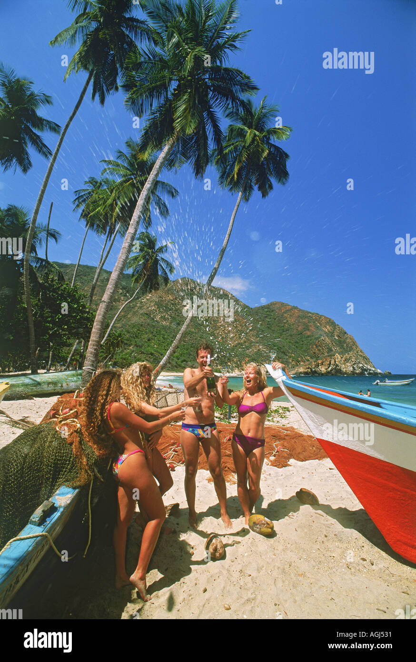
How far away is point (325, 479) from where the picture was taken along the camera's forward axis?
15.0ft

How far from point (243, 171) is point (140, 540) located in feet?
53.6

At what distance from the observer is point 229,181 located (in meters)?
15.2

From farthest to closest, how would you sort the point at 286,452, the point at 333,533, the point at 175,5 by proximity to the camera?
the point at 175,5 > the point at 286,452 > the point at 333,533

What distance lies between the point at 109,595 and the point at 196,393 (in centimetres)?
190

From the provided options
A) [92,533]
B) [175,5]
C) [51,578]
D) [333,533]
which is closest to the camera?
[51,578]

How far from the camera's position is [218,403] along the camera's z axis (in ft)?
10.9

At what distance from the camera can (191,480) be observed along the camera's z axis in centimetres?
316

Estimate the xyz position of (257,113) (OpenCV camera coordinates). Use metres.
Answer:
(2.65, -11.71, 14.52)

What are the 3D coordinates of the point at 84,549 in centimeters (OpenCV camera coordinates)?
(-105, 186, 230)

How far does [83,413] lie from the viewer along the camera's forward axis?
2.17 meters

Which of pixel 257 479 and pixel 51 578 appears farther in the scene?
pixel 257 479

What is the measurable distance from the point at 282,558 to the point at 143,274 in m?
26.1

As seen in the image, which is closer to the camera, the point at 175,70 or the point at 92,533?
the point at 92,533

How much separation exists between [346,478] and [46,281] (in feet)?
68.8

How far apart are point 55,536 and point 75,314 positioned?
19.0 metres

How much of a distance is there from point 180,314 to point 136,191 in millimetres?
30234

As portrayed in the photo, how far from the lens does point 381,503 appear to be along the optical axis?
2773 mm

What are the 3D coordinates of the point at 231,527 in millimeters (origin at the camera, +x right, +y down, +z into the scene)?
(269, 2296, 3150)

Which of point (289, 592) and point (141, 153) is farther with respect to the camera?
point (141, 153)

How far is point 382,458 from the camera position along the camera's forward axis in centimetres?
273

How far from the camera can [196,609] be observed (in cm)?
210
